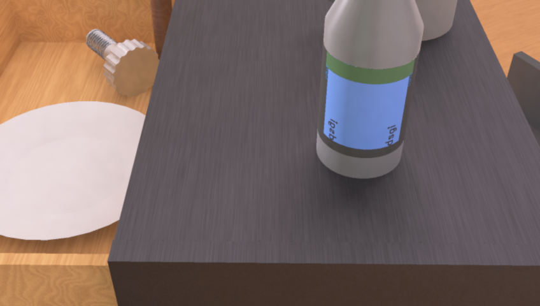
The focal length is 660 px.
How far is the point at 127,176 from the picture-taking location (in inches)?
19.46

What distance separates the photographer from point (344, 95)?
0.33 metres

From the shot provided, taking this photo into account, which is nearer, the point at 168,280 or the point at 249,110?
the point at 168,280

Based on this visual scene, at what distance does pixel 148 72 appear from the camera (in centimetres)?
57.7

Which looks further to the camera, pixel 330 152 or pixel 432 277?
pixel 330 152

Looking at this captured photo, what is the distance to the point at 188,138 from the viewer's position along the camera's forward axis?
0.39 m

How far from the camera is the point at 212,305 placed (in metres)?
0.34

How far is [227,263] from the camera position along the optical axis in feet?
1.04

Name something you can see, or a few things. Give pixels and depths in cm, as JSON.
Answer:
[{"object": "bolt", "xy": [125, 62], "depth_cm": 55.5}, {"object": "plate", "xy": [65, 168], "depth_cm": 50.2}]

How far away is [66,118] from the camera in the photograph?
53.8cm

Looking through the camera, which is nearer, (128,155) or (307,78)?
(307,78)

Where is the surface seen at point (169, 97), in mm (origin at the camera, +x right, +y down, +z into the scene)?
(-65, -36, 423)

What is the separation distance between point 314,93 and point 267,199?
0.10 meters

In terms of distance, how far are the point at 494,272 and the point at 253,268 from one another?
11.8 centimetres

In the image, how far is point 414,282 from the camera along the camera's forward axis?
1.072 feet

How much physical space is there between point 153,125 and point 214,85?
55mm

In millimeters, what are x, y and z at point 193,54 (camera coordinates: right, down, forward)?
(-54, -69, 463)

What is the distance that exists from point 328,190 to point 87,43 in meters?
0.34
